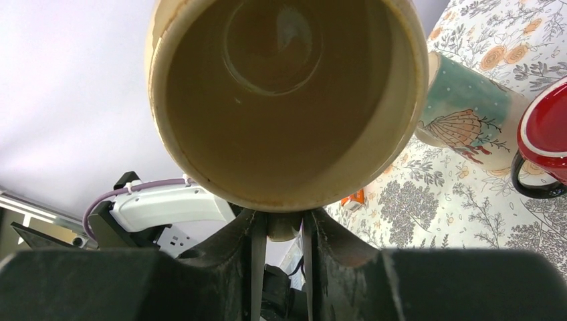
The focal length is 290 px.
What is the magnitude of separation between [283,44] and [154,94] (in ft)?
0.235

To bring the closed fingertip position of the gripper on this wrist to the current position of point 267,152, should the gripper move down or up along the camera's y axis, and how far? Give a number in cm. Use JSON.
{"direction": "up", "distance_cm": 2.3}

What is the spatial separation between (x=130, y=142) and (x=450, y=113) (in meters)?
0.735

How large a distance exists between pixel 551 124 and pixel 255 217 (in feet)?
0.778

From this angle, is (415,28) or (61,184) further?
(61,184)

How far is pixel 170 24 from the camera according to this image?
71 mm

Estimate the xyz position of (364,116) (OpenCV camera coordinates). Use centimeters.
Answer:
(3.3, -2.0, 12.1)

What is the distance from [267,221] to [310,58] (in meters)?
0.076

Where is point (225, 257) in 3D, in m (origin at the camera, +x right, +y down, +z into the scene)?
(-0.014, 0.022, 0.068)

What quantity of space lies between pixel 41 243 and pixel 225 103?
85.7cm

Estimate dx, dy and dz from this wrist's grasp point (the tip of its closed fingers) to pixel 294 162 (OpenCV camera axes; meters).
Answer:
(0.004, -0.019, -0.023)

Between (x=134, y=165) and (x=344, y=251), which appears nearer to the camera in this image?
(x=344, y=251)

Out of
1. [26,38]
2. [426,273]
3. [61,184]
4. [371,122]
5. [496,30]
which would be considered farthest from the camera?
[61,184]

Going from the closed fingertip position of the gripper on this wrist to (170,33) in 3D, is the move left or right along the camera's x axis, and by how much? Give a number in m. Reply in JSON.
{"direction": "left", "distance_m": 0.028}

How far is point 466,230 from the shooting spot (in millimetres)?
341

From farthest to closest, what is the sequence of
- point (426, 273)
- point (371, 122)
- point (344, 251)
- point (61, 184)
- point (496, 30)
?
point (61, 184)
point (496, 30)
point (371, 122)
point (344, 251)
point (426, 273)

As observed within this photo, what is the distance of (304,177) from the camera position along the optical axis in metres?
0.121

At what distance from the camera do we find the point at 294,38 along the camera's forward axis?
0.130 m

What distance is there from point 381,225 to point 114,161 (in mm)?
690

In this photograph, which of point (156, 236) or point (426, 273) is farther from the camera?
point (156, 236)

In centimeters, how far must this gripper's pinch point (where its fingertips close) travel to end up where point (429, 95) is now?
22.2

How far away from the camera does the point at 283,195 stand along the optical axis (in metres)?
0.113

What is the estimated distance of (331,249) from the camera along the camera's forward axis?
0.076 m

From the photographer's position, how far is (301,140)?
13.1cm

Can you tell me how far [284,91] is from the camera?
139 millimetres

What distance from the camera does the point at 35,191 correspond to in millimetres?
793

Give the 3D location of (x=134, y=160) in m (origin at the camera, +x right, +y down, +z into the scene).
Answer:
(-0.406, -0.008, 0.770)
